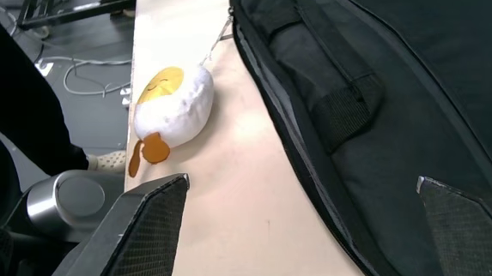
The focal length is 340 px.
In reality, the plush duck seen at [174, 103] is 5.3 centimeters wide.
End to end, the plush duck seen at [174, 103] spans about 8.7 centimeters.
